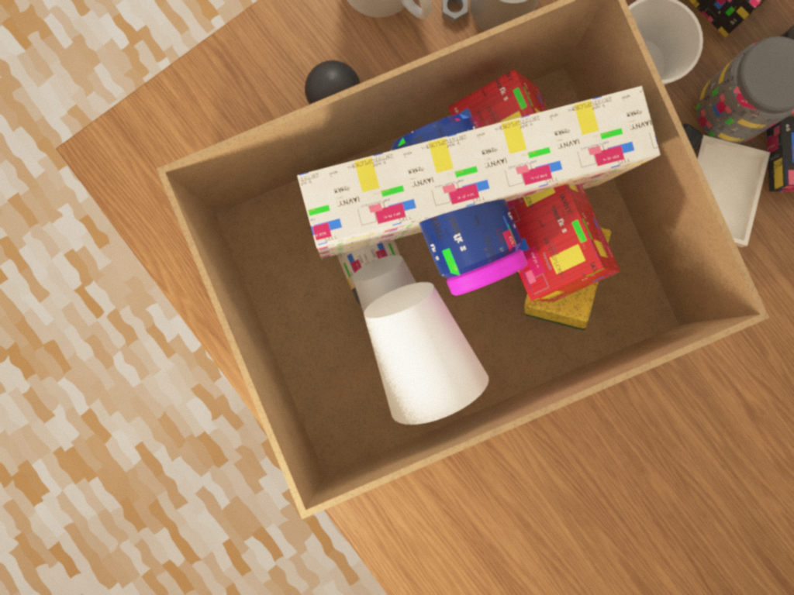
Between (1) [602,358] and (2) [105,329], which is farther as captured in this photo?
(2) [105,329]

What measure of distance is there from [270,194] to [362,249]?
0.420 feet

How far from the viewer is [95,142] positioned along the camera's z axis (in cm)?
98.7

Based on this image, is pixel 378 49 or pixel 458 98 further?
pixel 378 49

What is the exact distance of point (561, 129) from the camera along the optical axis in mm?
750

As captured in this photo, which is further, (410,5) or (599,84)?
(410,5)

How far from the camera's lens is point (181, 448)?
156.1cm

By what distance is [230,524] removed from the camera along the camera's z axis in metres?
1.55

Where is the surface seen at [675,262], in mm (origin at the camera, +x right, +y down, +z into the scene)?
(263, -33, 902)

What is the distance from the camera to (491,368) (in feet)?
3.18

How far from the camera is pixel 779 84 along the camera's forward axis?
862 millimetres

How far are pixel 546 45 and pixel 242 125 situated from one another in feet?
1.06

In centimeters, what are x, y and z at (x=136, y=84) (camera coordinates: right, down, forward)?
(-43.5, -35.6, 160.1)

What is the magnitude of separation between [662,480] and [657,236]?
24.8 centimetres

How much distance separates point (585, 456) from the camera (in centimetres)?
96.7

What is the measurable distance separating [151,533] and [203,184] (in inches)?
34.76

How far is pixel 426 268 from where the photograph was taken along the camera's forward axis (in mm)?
976

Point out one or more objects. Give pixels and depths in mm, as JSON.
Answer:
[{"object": "box", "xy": [476, 170], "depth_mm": 745}, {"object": "jar", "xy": [749, 92], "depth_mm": 862}]
